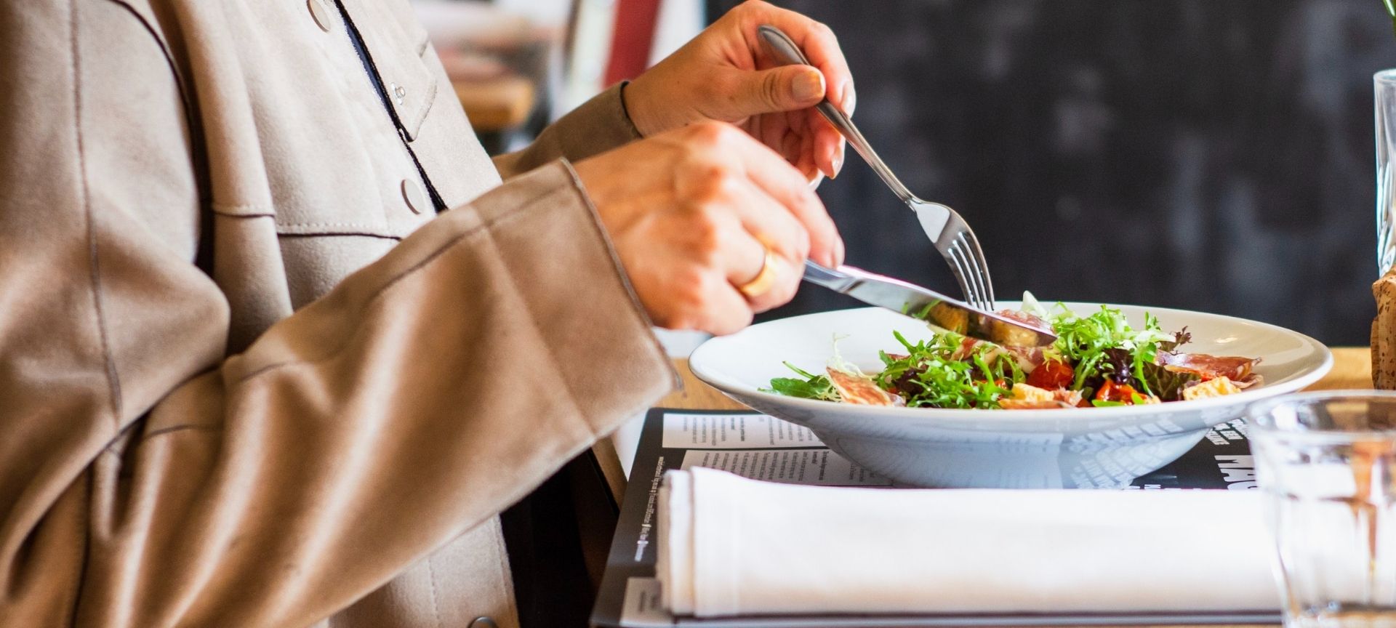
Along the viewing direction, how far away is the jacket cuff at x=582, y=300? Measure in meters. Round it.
0.66 meters
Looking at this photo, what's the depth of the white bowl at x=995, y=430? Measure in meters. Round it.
0.72 meters
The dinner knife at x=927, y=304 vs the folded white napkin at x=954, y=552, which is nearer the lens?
the folded white napkin
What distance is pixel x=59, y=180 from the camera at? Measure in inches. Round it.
26 inches
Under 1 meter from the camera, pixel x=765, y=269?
yep
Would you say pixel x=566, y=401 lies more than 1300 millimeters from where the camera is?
nope
